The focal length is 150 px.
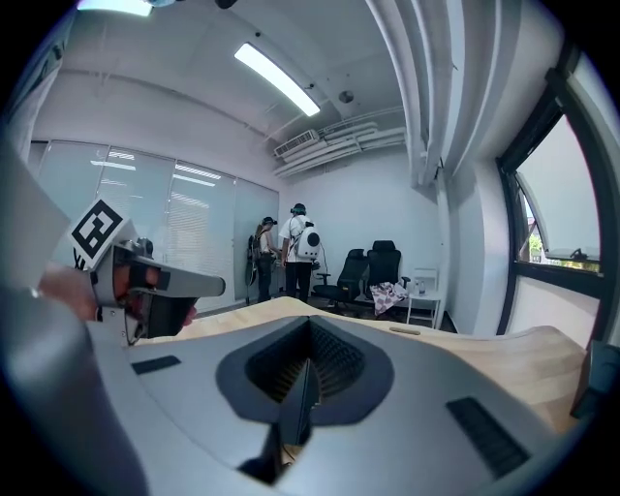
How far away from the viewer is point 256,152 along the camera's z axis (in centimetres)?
284.5

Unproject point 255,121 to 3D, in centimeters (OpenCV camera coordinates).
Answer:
(-109.1, -247.4, 232.6)

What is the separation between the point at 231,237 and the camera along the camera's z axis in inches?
99.05

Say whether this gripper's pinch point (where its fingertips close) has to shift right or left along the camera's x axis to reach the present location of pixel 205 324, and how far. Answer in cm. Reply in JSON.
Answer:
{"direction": "left", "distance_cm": 42.4}

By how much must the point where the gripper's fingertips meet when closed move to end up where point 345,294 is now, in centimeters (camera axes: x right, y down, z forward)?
(49.2, 61.6, 180.8)

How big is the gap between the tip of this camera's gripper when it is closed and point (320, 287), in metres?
2.120

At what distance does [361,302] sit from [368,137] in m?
2.748

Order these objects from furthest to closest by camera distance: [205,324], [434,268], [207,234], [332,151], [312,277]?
[312,277], [332,151], [207,234], [434,268], [205,324]

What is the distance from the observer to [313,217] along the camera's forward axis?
121.12 inches

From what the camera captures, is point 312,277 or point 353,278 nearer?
point 353,278

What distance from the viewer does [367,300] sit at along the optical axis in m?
2.181

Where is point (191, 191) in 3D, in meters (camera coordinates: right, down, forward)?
(-1.925, -0.874, 1.928)

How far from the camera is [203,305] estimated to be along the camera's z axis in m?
2.057

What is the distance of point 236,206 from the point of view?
2.603 meters

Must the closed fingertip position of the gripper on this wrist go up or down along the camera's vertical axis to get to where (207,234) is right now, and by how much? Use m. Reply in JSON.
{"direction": "up", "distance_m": 0.223}

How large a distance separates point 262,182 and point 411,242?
10.264 feet

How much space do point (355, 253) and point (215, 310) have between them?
8.442 feet

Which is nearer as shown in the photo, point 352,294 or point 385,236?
point 352,294

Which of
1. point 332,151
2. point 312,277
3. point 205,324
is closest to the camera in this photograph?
point 205,324

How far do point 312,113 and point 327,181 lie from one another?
144.8 cm

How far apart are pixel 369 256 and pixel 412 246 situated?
2.265 feet

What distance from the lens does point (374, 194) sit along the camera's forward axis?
238.5 cm

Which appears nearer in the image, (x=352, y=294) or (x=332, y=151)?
(x=352, y=294)

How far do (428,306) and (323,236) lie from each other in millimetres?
2224

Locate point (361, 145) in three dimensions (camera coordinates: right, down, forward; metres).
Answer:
(0.888, -1.696, 2.151)

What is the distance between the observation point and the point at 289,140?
93.50 inches

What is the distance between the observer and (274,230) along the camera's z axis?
3390 mm
